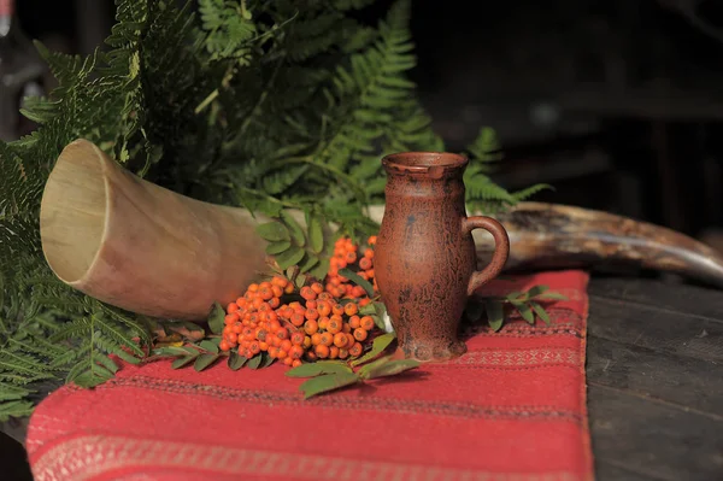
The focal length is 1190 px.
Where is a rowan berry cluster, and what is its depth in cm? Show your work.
Position in the image: (305, 314)
Endpoints: (219, 345), (375, 288)
Span in pixels = √((375 - 219)² + (345 - 288)²) = 166 px
Real span ≈ 11.1 cm
Distance = focal length × real span / span in pixels = 1190 × 11.1 / 166 = 79.6 cm
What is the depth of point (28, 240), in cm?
81.6
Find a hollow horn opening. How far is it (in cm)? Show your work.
Position in the image: (74, 211)
Endpoints: (66, 282), (82, 140)
Span in pixels = √((82 - 66)² + (282 - 140)²) = 143 px
Real span ≈ 9.7 cm
Distance = focal length × real span / span in pixels = 1190 × 9.7 / 143 = 80.7 cm
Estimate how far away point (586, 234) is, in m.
0.966
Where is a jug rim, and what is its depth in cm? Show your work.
Position in the image: (423, 162)
Endpoints: (382, 163), (468, 160)
Span in pixels = √((468 - 382)² + (163 - 160)²) = 86 px
Real span ≈ 5.7 cm
Distance = focal length × real span / span in pixels = 1190 × 5.7 / 86 = 78.9 cm
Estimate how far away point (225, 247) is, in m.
0.834
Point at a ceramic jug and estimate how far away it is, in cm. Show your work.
Position in the image: (430, 251)
Endpoints: (428, 152), (433, 359)
Span in pixels = √((433 - 428)² + (359 - 152)²) = 207 px
Real span ≈ 13.6 cm
Distance = focal length × real span / span in pixels = 1190 × 13.6 / 207 = 78.2 cm
